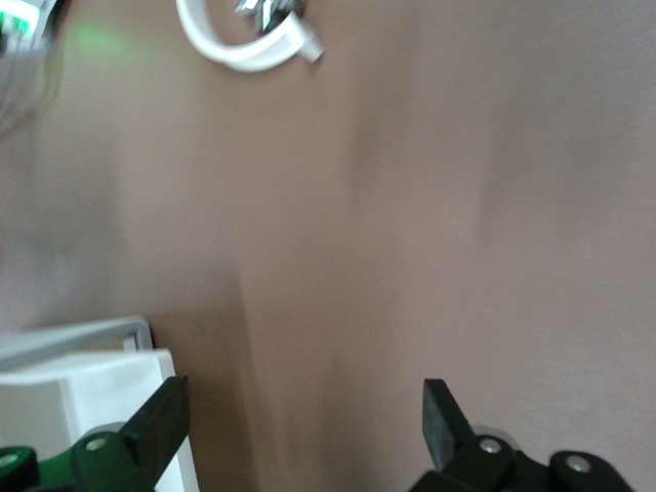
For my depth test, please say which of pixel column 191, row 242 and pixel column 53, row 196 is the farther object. pixel column 53, row 196
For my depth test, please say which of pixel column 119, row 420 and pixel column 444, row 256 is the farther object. pixel column 119, row 420
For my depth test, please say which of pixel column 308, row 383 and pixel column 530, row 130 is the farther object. pixel column 308, row 383
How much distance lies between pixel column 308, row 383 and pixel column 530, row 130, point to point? approx. 24.4 centimetres
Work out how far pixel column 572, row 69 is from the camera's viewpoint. approx. 21.4 centimetres
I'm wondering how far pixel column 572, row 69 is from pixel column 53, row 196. approx. 59.3 centimetres
